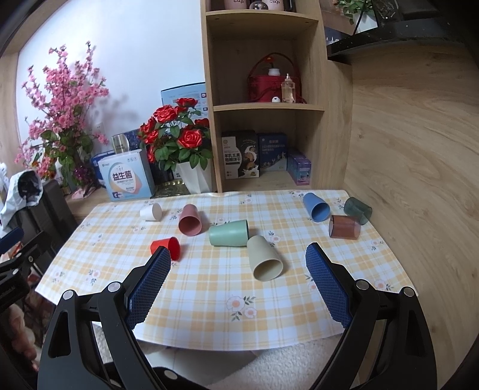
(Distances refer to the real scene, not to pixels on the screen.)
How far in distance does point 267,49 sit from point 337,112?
0.51 meters

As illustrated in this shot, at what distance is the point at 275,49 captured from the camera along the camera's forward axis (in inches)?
27.84

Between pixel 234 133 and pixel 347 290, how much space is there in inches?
35.45

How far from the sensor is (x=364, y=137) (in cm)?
52.4

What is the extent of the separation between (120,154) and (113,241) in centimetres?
49.1

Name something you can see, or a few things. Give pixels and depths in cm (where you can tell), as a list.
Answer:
- checked tablecloth (209, 300): 36.4 cm
- wooden wall (419, 150)

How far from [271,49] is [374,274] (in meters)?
1.05

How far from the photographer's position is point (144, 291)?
0.07 metres

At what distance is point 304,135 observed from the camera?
828 millimetres

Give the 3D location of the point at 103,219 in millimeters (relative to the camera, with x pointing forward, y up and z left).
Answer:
(664, -88, 592)

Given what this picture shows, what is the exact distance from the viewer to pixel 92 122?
888mm

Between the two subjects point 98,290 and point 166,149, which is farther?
point 166,149

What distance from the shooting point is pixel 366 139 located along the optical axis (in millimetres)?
517

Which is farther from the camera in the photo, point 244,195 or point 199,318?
point 244,195

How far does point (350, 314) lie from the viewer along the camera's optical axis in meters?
0.06

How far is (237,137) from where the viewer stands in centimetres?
84.0

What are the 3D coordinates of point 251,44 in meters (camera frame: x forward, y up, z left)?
(0.701, 0.790, -0.078)

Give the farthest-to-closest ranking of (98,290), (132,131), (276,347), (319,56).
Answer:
(132,131), (319,56), (98,290), (276,347)
